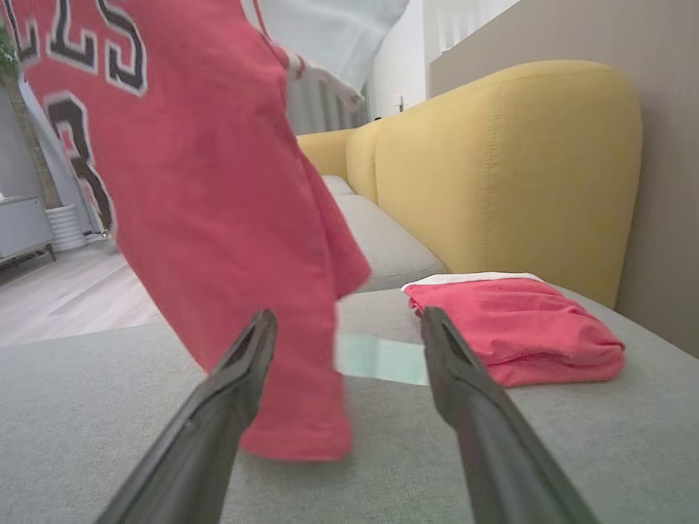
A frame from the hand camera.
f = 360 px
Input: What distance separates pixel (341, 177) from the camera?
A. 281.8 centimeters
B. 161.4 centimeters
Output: A.
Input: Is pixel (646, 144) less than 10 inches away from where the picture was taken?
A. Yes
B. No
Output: B.
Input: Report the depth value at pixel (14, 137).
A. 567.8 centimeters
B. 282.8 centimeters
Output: B.
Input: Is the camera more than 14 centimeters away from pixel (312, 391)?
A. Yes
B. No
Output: A.
